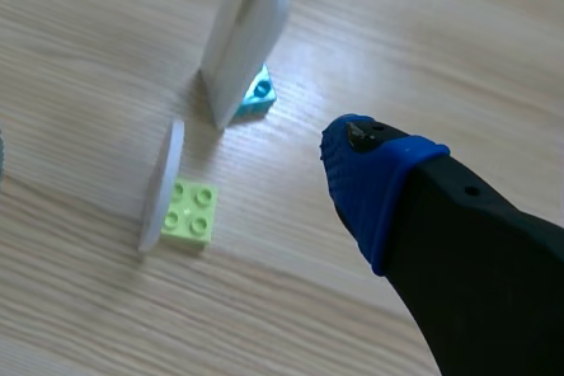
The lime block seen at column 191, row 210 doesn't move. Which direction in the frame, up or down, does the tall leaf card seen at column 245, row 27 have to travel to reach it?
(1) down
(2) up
(1) down
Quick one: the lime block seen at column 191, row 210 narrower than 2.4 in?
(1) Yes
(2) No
(1) Yes
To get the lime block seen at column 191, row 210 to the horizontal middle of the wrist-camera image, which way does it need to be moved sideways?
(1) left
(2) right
(2) right
